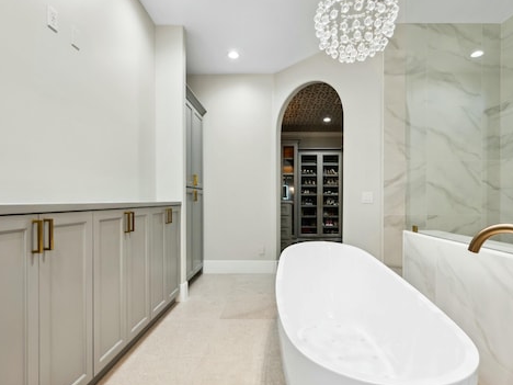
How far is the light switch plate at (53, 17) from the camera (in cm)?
146.0
